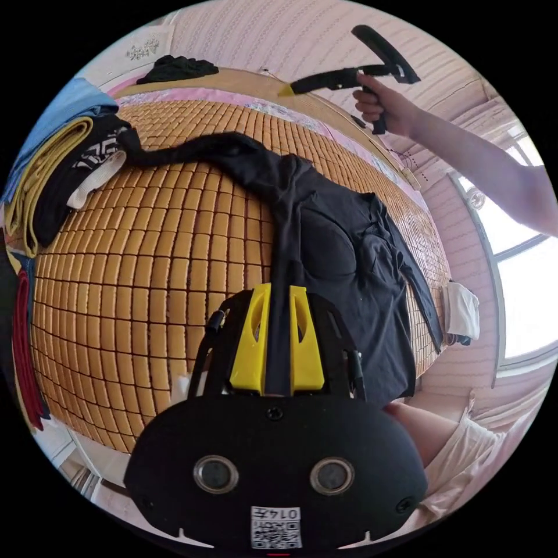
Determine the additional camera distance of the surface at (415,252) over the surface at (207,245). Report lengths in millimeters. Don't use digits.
Three hundred thirty-three millimetres
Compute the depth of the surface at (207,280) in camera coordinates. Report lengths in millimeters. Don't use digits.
Two hundred sixteen millimetres
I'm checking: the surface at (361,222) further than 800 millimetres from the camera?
No
